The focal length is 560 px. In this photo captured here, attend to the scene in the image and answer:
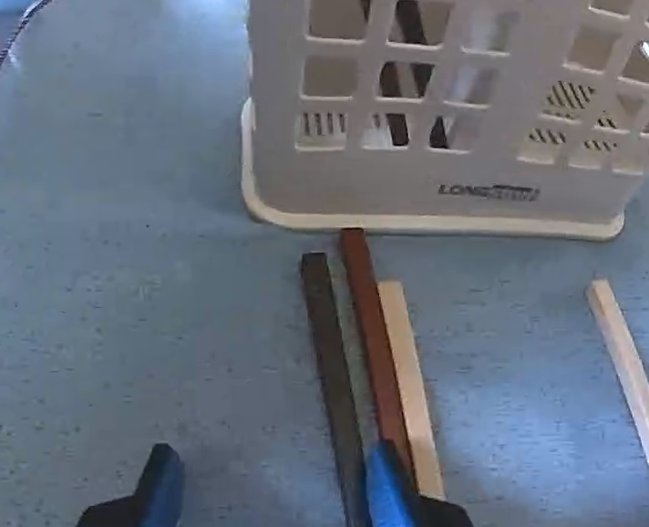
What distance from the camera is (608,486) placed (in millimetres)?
130

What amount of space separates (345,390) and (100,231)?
8.1 centimetres

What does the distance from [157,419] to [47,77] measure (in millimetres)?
134

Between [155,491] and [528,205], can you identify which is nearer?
[155,491]

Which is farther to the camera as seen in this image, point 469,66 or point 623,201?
point 623,201

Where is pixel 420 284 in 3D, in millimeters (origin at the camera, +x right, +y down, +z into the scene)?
(27, 6, 157)

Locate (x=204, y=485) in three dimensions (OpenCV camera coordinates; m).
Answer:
(-0.026, 0.049, 0.117)

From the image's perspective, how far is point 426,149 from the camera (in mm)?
154

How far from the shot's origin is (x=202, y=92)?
188 millimetres

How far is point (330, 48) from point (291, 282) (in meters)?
0.06

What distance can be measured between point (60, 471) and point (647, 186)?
0.22 m

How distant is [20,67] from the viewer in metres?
0.18

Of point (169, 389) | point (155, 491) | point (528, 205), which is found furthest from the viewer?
point (528, 205)

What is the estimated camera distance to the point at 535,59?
0.419 feet

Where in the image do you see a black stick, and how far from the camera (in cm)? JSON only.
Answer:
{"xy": [325, 352], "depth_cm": 13.9}

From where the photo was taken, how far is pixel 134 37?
7.80 inches

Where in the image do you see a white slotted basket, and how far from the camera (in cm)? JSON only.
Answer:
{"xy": [484, 193], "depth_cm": 16.7}

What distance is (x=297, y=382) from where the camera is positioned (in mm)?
135

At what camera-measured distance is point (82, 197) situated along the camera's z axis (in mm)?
155

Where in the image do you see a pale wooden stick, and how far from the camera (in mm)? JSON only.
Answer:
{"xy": [405, 362], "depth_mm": 142}
